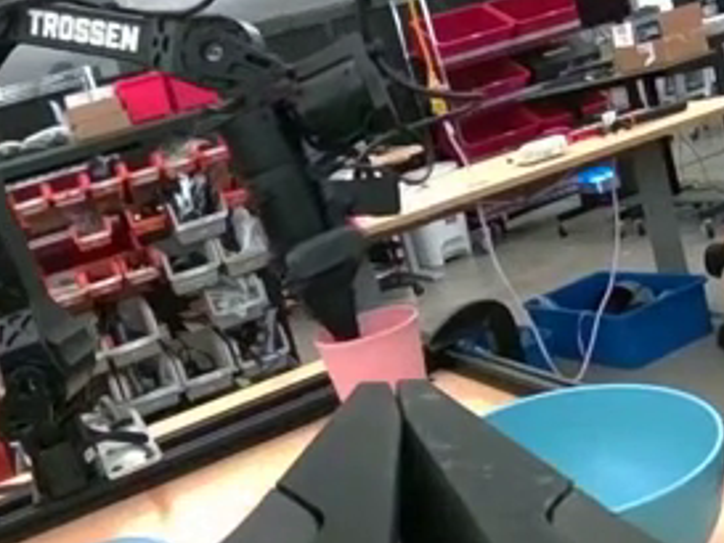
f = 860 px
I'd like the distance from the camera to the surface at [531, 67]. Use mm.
about 4921 mm
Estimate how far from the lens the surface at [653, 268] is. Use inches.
about 135.7 in
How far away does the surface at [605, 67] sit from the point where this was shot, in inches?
about 173.9 in
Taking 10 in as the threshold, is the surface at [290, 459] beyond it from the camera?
yes
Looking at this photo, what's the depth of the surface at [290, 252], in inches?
about 25.1 in
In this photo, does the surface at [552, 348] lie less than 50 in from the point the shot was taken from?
no
